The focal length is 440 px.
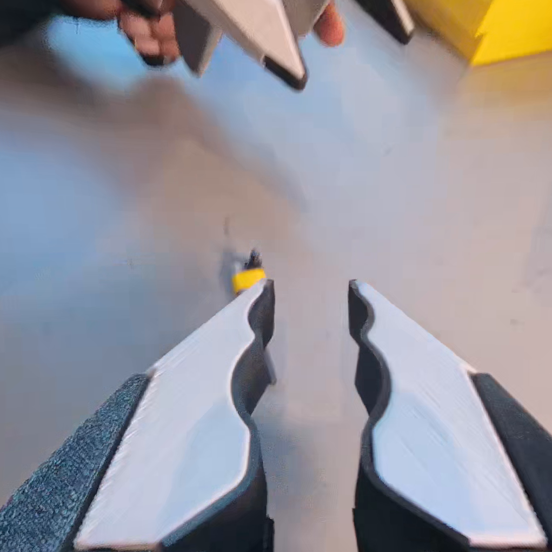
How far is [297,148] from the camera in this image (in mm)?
270

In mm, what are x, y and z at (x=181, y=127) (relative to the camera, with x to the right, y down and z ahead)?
(-53, -83, 273)

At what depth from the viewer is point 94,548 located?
0.060m

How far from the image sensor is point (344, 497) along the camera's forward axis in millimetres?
153

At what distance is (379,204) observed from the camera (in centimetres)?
24.8

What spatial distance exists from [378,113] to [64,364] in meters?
0.240

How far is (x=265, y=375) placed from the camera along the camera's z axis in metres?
0.177

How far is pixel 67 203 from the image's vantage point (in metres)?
0.231

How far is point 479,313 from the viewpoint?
0.207 metres

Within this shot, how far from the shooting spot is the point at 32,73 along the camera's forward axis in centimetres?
29.0

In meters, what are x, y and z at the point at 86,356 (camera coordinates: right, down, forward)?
(-0.076, 0.034, 0.182)

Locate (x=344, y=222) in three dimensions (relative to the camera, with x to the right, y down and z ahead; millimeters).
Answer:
(38, -27, 237)

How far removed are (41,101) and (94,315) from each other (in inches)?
5.91

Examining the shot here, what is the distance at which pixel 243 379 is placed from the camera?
0.095m
